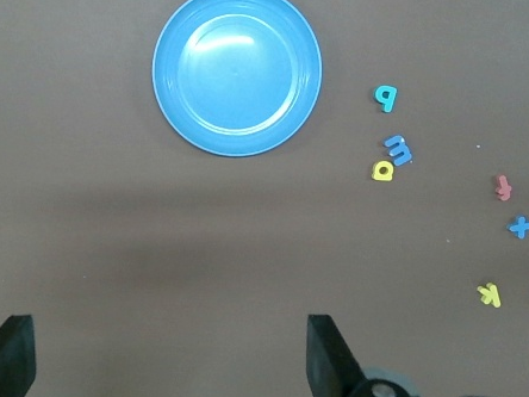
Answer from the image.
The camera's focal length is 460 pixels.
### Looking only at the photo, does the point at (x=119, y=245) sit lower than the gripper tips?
no

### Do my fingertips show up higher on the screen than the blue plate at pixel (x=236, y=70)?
no

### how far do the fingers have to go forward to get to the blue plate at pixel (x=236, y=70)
40.0 centimetres

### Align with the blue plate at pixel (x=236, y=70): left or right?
right

